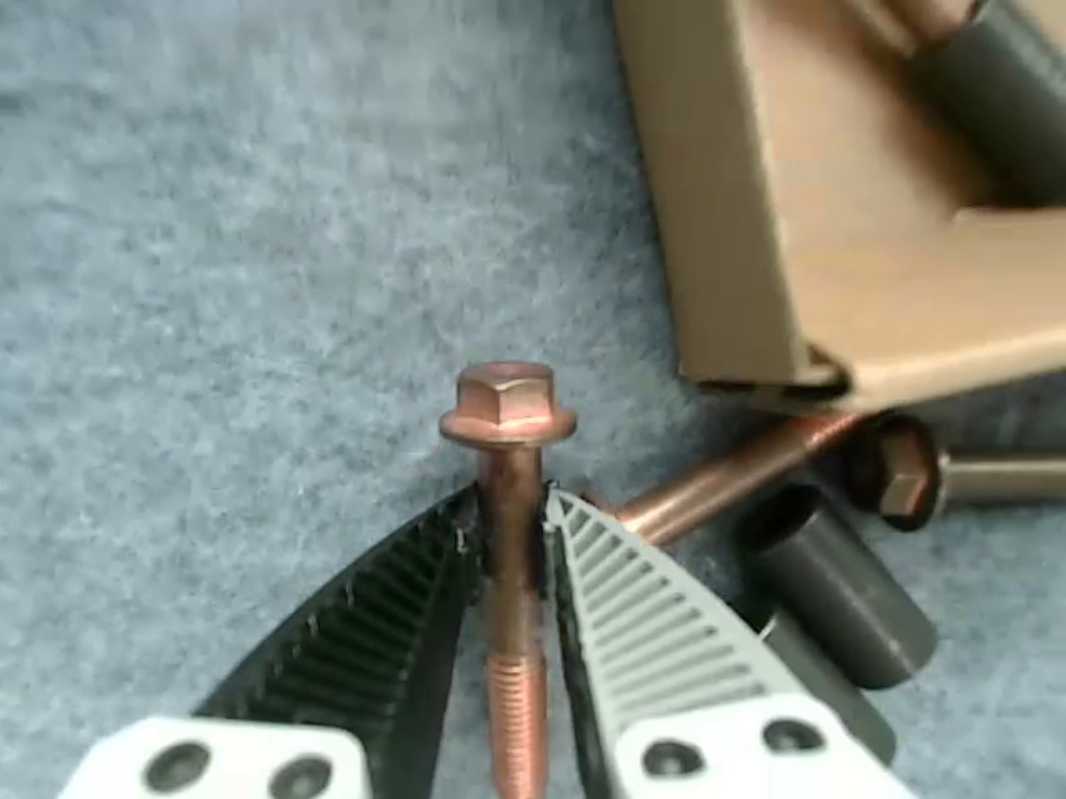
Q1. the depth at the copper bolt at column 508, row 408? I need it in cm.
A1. 11.1

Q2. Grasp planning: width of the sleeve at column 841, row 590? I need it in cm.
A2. 1.7

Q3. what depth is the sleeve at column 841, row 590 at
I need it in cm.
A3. 12.8

